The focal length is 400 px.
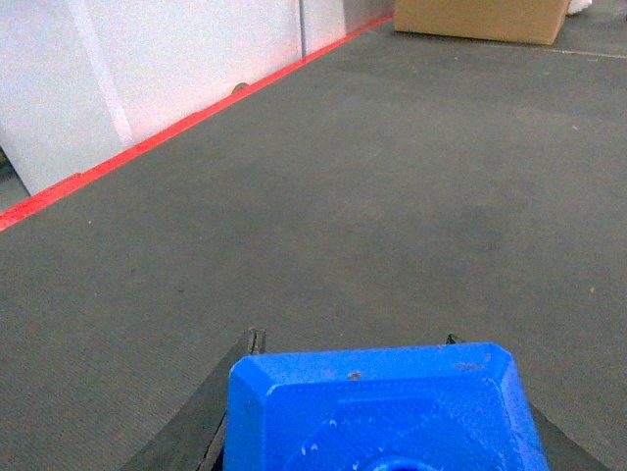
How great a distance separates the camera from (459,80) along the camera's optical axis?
88.3cm

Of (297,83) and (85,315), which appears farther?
(297,83)

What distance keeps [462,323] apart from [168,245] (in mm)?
336

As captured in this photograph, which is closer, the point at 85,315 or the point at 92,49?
the point at 85,315

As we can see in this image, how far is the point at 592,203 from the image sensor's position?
50.2 cm

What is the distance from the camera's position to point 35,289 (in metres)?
0.411

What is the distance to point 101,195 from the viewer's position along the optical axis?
1.821ft

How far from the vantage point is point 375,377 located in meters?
0.060

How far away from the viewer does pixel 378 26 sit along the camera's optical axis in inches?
52.27

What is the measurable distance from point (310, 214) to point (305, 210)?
1.2cm

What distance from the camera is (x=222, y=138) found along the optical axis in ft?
2.264

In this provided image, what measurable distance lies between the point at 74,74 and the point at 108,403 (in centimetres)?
53.7

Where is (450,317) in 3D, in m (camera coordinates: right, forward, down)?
(0.120, 0.367, 0.069)

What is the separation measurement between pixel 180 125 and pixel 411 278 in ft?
1.850

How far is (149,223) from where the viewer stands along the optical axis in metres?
0.500

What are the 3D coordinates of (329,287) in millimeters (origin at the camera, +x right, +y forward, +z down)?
(8, 402, 45)

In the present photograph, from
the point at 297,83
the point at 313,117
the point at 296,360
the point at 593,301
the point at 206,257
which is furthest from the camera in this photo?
the point at 297,83

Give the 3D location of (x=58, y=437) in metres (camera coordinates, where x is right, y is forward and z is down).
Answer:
(-0.196, 0.290, 0.144)

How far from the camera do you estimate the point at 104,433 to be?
0.953 feet

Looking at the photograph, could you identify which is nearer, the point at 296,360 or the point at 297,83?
the point at 296,360

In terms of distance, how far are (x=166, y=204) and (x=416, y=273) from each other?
0.344 meters

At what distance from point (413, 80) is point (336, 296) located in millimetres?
688

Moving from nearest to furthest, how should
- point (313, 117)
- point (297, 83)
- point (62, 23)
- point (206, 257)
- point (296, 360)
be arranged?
1. point (296, 360)
2. point (206, 257)
3. point (62, 23)
4. point (313, 117)
5. point (297, 83)
